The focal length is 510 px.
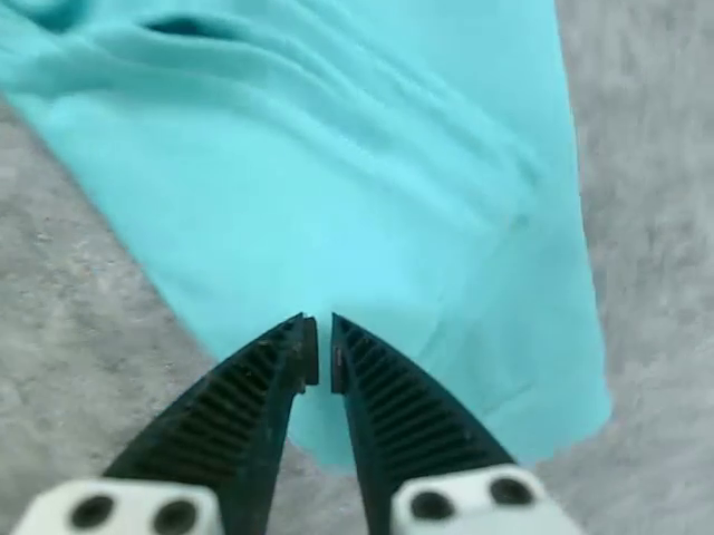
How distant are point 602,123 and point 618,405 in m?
0.110

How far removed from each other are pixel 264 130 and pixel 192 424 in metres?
0.080

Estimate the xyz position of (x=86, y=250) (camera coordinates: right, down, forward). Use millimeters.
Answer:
(-76, -3, 147)

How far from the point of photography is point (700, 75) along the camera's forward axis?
14.6 centimetres

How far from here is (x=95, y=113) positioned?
0.130 metres

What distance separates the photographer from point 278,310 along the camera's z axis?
0.152 meters

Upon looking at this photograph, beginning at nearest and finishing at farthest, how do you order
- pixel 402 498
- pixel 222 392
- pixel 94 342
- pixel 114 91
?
pixel 402 498, pixel 222 392, pixel 114 91, pixel 94 342

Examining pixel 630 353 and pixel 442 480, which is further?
pixel 630 353

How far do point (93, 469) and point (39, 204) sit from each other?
95 millimetres

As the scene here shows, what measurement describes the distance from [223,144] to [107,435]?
0.107 m

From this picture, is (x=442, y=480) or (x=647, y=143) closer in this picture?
(x=442, y=480)

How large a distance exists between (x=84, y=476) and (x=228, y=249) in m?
0.102

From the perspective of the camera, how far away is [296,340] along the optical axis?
121 millimetres

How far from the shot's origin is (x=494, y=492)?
0.078 meters

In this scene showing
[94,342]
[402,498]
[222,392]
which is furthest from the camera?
[94,342]

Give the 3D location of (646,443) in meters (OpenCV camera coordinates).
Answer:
(0.119, 0.073, 0.205)

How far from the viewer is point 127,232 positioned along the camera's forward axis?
0.141 m

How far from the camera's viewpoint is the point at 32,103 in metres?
0.127

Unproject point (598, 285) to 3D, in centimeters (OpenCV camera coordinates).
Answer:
(8.2, 0.8, 16.9)

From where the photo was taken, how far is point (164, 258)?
0.144m

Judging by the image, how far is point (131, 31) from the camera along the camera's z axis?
0.121 meters

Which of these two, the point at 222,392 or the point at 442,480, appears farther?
the point at 222,392

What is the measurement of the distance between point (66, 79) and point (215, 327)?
0.248 ft
